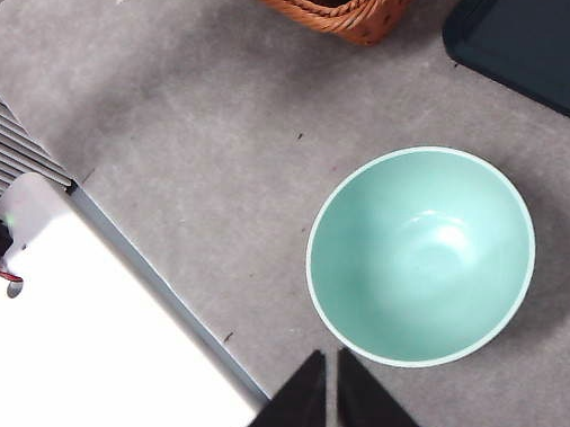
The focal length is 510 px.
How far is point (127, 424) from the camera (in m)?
0.362
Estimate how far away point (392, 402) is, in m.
0.094
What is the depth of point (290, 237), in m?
0.360
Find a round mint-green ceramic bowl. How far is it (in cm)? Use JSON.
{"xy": [421, 246], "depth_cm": 32.1}
